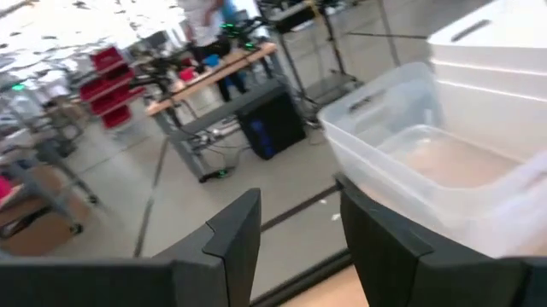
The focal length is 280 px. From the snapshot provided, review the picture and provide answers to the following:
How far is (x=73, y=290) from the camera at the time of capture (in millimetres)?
36

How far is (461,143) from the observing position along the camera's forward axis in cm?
33.9

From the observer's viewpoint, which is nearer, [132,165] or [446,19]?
[446,19]

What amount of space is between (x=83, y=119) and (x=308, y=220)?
5.416 metres

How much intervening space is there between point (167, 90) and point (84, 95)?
345.7 cm

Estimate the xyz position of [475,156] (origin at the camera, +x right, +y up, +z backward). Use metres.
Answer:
(0.229, 0.000, -0.314)

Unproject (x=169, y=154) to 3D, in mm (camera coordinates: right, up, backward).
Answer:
(-1371, 20, -3571)

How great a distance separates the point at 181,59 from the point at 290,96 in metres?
1.076

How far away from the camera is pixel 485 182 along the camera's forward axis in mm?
282

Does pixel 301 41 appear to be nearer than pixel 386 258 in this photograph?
No

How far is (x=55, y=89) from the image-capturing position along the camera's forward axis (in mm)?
4572

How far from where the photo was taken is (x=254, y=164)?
8.332ft

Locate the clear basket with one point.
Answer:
[427,162]

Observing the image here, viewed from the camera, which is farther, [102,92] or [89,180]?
[102,92]

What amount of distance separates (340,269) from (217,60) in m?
2.293

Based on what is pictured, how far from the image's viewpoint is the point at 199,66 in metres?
2.374

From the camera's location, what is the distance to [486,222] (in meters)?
0.189

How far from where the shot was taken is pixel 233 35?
2.563 meters
